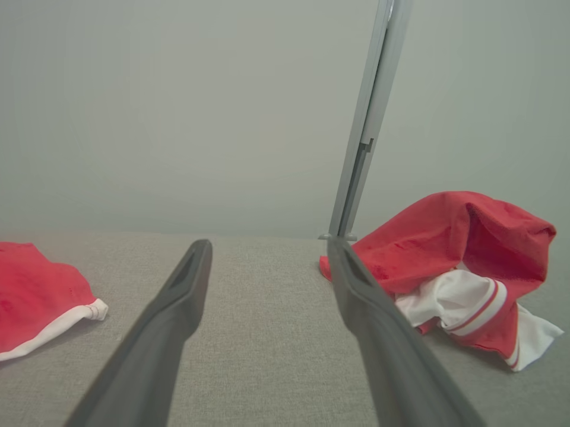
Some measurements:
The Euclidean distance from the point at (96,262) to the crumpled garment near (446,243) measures 39.1 cm.
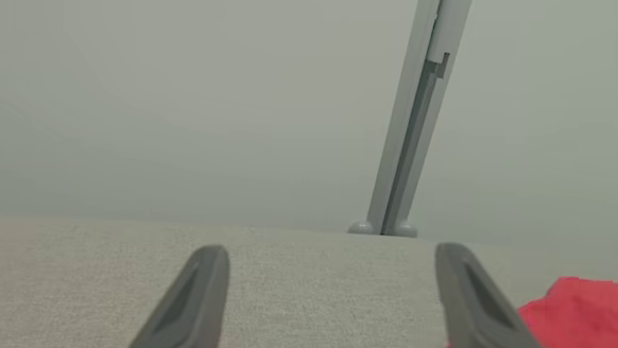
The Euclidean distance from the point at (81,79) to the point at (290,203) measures 30.2 cm.
